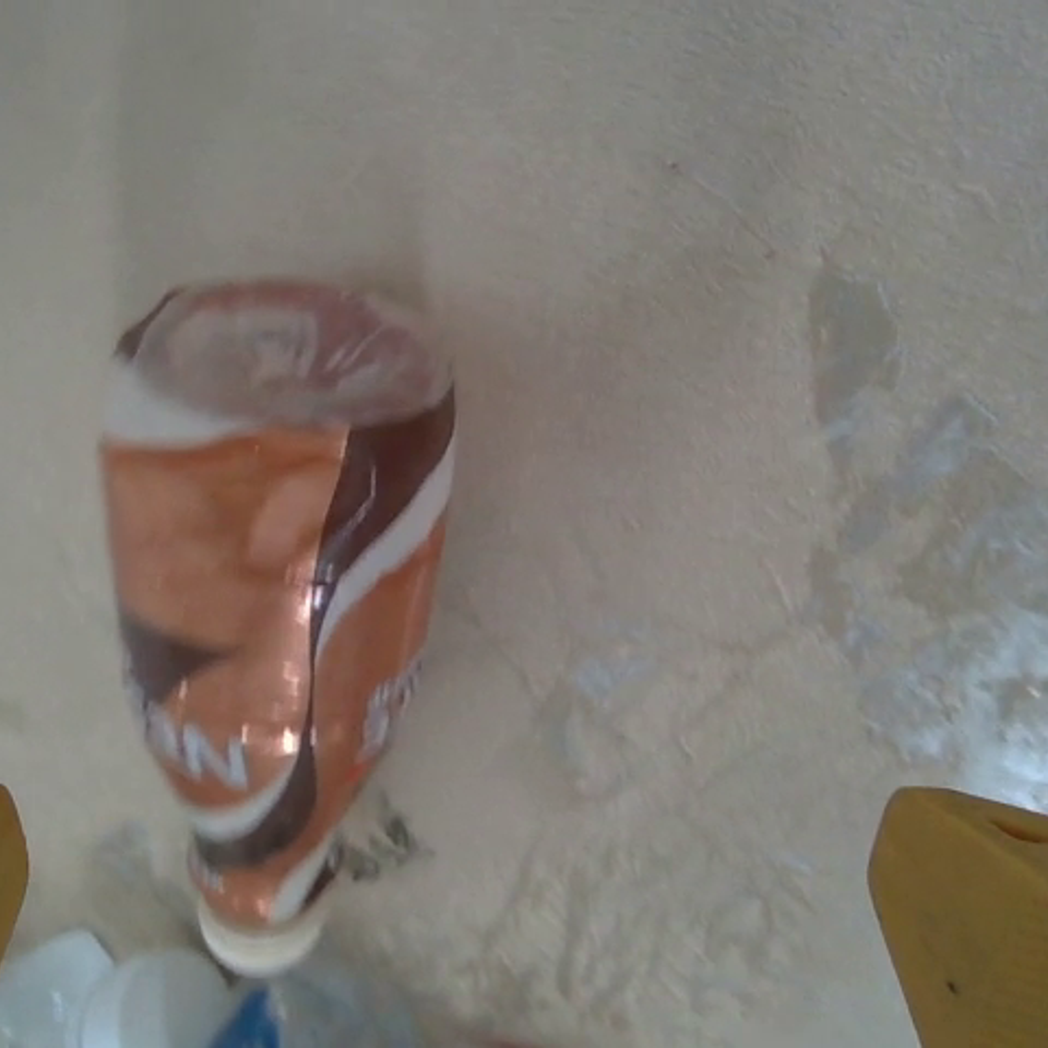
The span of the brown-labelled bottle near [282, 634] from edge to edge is two inches.
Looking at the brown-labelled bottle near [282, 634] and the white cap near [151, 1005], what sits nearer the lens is the brown-labelled bottle.
